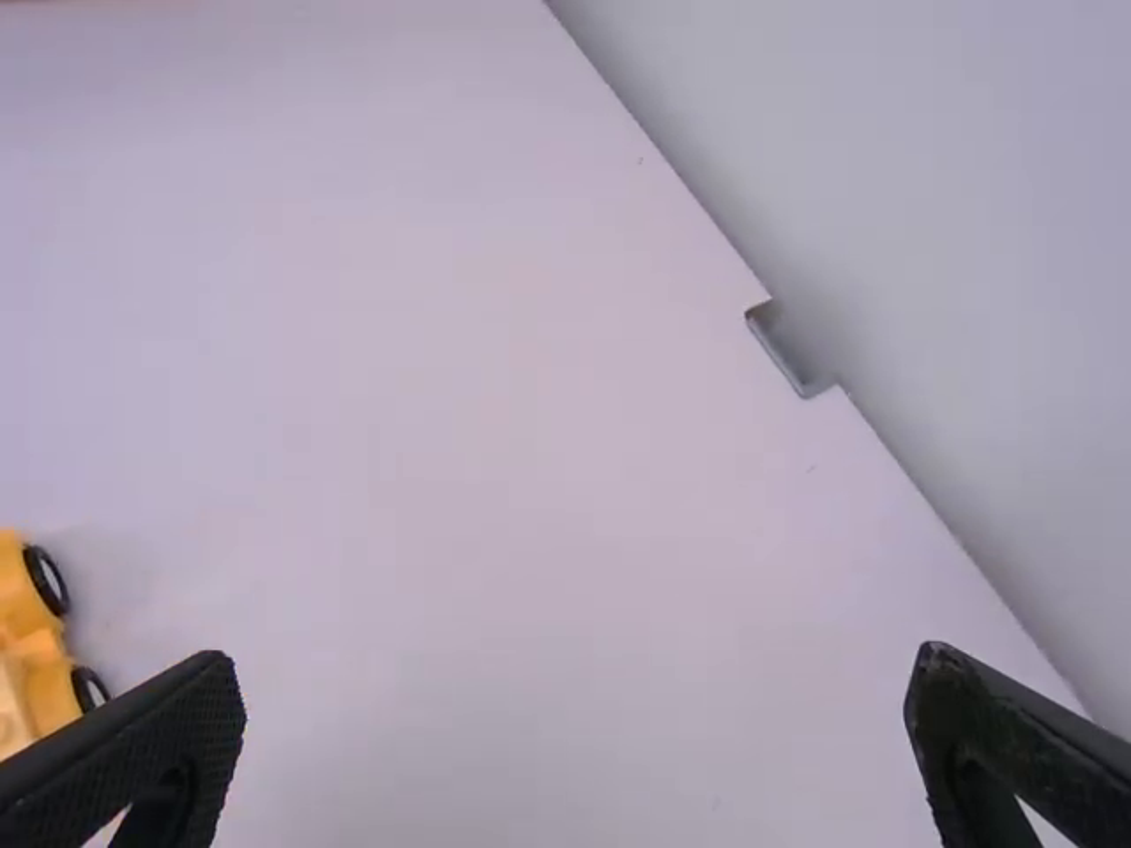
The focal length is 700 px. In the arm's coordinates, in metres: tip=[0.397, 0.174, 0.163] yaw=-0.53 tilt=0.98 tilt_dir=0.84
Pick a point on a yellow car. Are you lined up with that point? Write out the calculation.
Yellow car: at (48, 689)
Where the gripper would land if lowered straight down: (426, 763)
Error right in the picture ~ -0.124 m
Error up in the picture ~ 0.019 m
Picture right, in the arm's axes = (cos(yaw), sin(yaw)) = (cos(-0.53), sin(-0.53)) = (0.863, -0.506)
Picture up, in the arm's axes = (-sin(yaw), cos(yaw)) = (0.506, 0.863)
Move = error right * picture right + error up * picture up = -0.124 * (0.863, -0.506) + 0.019 * (0.506, 0.863) = (-0.097, 0.079) m
Target = tip + move = (0.397, 0.174) + (-0.097, 0.079) = (0.300, 0.253) m
Length of the move = sqrt((-0.097)**2 + 0.079**2) = 0.125 m
Lined up (within 0.02 m)? 0.125 >= 0.02, so no
